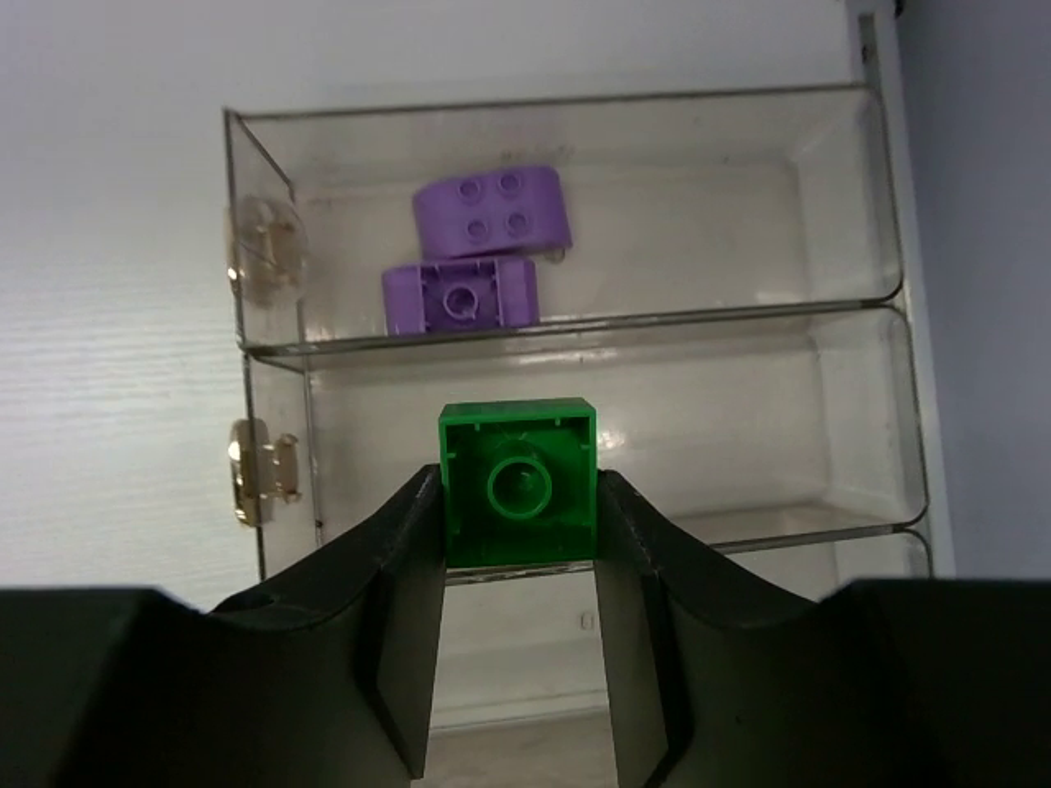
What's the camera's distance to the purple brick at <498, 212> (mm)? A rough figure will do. Somewhere near 254 mm.
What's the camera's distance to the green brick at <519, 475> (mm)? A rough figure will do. Somewhere near 136 mm.
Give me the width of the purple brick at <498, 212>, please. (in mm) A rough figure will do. About 32 mm.
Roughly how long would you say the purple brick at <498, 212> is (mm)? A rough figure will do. 60 mm or so.
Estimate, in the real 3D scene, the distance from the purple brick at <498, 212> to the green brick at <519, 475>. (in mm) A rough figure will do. Best guess: 148 mm.
